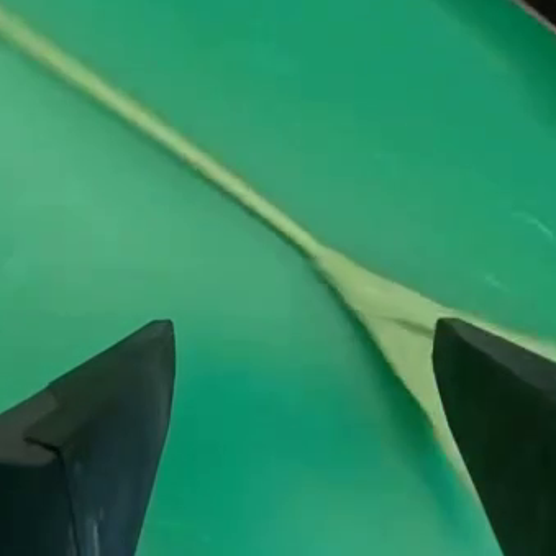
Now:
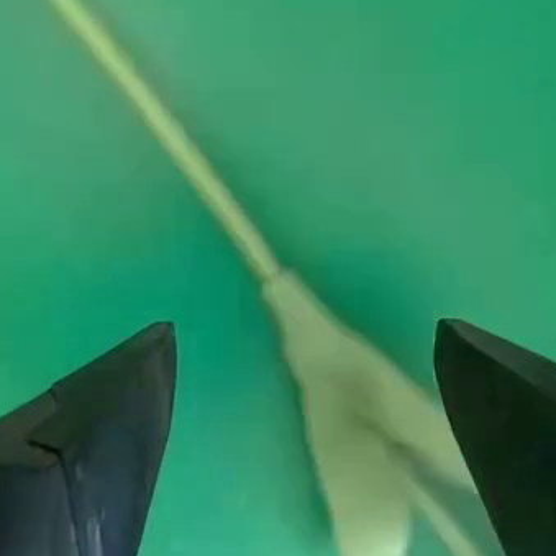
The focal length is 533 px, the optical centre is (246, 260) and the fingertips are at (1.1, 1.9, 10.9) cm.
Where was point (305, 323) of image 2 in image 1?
[354, 279]
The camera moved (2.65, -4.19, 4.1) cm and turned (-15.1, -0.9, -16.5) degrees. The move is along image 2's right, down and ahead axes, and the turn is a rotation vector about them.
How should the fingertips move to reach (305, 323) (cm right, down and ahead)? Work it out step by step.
In image 1: (354, 279)
Lens distortion: small
With the camera's turn undone = (354, 279) rotated by (15.1, 0.9, 16.5) degrees = (375, 171)
Disparity in y = 171 - 323 = -152 px
Pixels from centre = 171 - 260 = -89 px
Depth = (focal length * move down - pixels from centre * move ahead) / disparity = (533 * (-4.19) - (-89) * 4.1) / (-152) = (-2233.27 - (-364.9)) / (-152) = -1868.37 / (-152) = 12.3 cm
Right of the camera = (x - centre x) * depth / focal length = (305 - 246) * 12.3 / 533 = 1.4 cm
Down from the camera = (y - centre y) * depth / focal length = (323 - 260) * 12.3 / 533 = 1.5 cm
From the fingertips = (right, down, depth) - fingertips = (1.4, 1.5, 12.3) - (1.1, 1.9, 10.9) = (0.3, -0.4, 1.4) cm
If I closed now, would that point be between the fingertips? maybe
